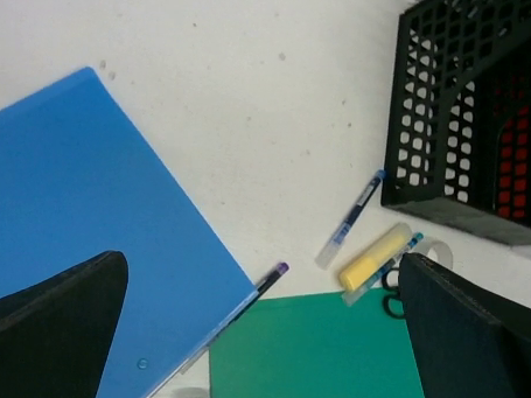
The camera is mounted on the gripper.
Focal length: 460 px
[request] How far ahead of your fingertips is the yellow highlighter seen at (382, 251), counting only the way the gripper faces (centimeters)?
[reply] roughly 20.5 centimeters
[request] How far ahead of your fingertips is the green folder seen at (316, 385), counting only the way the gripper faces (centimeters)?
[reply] roughly 7.2 centimeters
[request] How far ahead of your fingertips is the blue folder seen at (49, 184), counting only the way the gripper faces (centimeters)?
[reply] roughly 15.6 centimeters
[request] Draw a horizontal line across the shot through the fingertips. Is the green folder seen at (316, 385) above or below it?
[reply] below
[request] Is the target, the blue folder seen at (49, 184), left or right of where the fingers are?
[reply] left
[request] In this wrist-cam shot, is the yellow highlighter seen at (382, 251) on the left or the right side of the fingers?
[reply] right
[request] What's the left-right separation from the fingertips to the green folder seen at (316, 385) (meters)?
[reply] right by 0.043 meters
